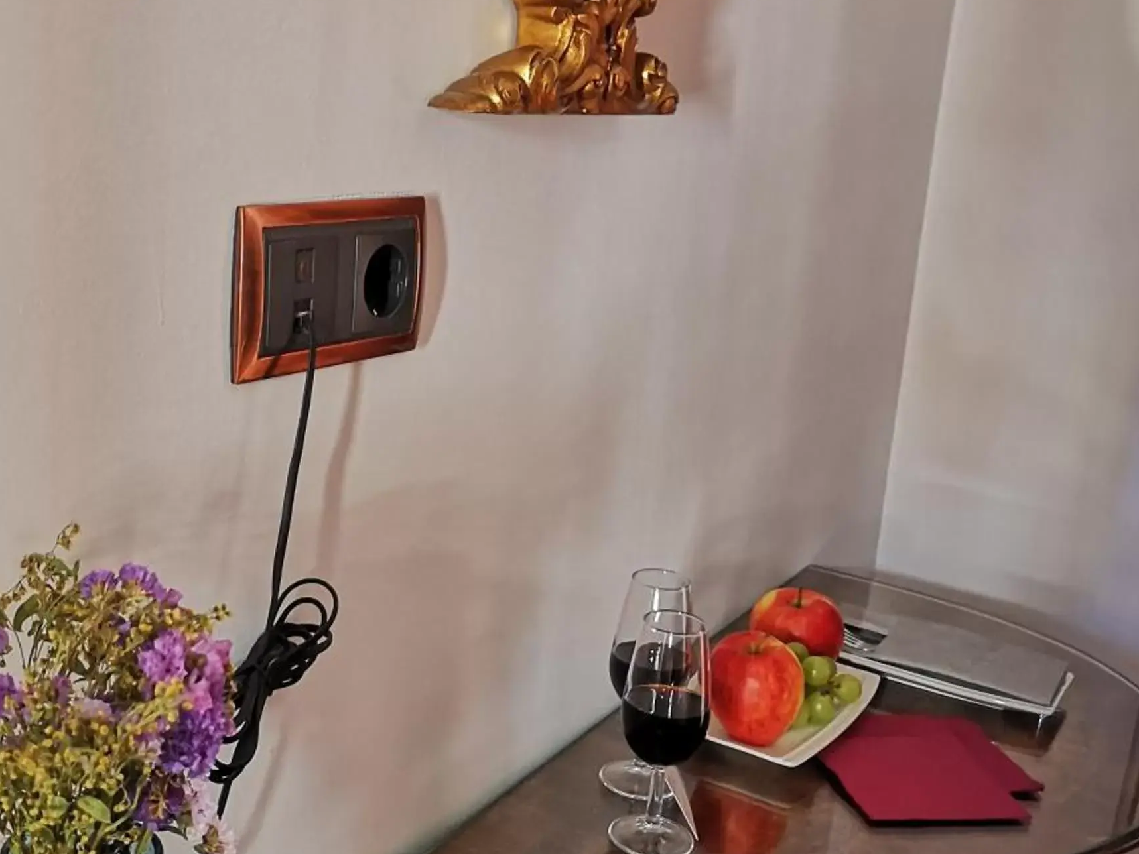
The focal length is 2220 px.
Input: From where this photo was taken, how far away is the black power cable at pixel (251, 694)? Measure in m. Just the number.
Output: 1.12
Input: The white square plate at pixel (804, 734) from the red paper napkin at pixel (927, 772), distance? Measure in m. Just the number.
Output: 0.08
Input: Estimate the distance between the camera and the white square plate. Measure in m. Just the number.
Output: 1.47
Input: Which is the more distant of the point at (336, 738) and the red apple at pixel (754, 686)?
Output: red apple at pixel (754, 686)
Input: i need the depth for the point at (166, 58)
Measure in m. Just the number.
Output: 1.05
Input: Which lies at the greater depth: the point at (1120, 7) or the wine glass with red wine at pixel (663, 724)?
Output: point at (1120, 7)
Input: Estimate the distance between the camera and the red paper napkin. Measure in m. Just the number.
Output: 1.44
